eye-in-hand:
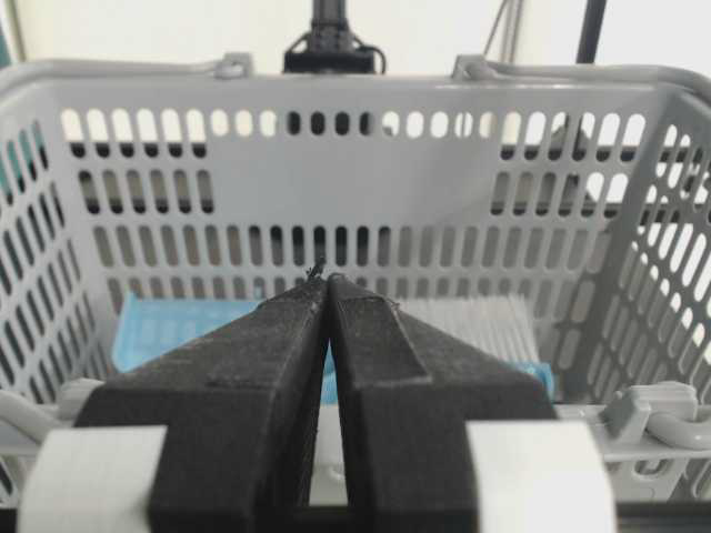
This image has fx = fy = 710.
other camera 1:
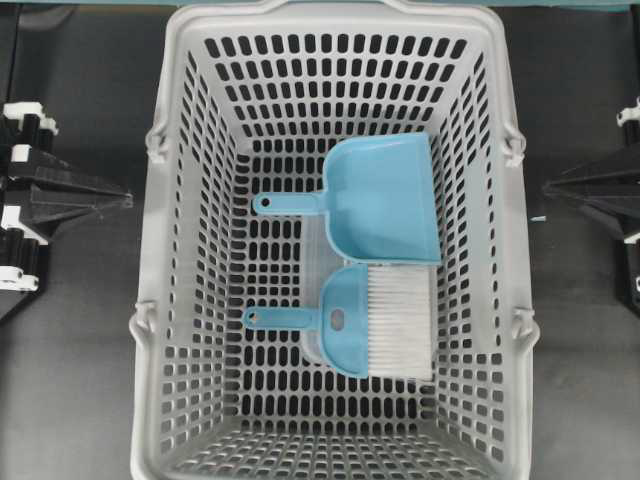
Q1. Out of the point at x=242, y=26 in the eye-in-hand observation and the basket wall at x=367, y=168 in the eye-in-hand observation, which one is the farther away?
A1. The point at x=242, y=26 in the eye-in-hand observation.

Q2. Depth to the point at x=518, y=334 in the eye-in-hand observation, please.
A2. 489 mm.

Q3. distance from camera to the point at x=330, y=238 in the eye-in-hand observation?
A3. 530 mm.

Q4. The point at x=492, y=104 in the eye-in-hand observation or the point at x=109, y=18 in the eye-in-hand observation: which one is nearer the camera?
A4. The point at x=492, y=104 in the eye-in-hand observation.

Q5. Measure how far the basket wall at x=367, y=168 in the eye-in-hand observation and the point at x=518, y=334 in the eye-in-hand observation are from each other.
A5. 157 mm.

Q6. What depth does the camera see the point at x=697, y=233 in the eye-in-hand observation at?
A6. 431 mm.

